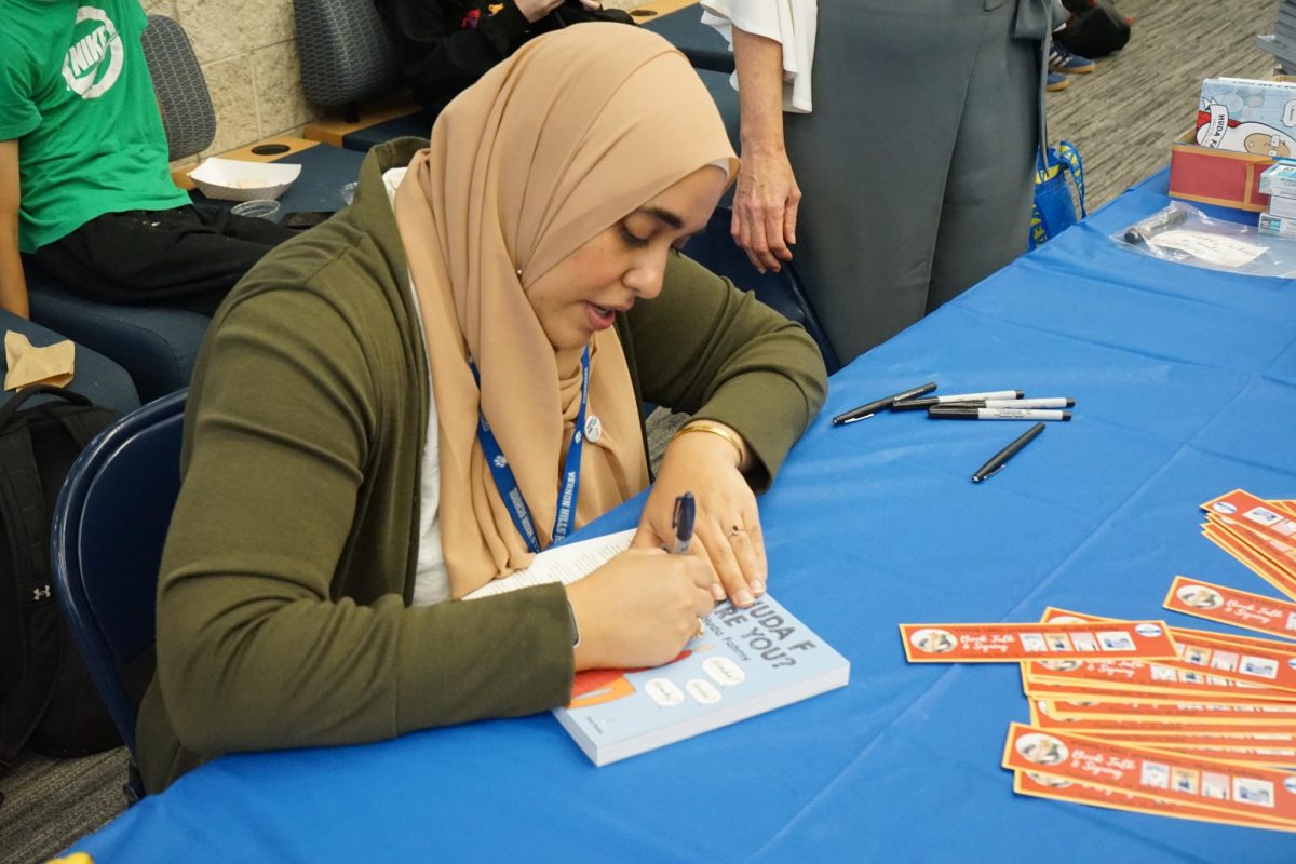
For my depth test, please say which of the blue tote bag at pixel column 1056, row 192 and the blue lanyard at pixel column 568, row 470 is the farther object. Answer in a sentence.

Of the blue tote bag at pixel column 1056, row 192 and the blue lanyard at pixel column 568, row 470, the camera is farther from the blue tote bag.

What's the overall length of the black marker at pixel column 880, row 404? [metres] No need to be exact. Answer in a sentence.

End to end, the black marker at pixel column 880, row 404 spans about 0.1 meters.

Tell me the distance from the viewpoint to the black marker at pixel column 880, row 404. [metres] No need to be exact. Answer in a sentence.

In camera coordinates, the black marker at pixel column 880, row 404 has a depth of 2.0 meters.

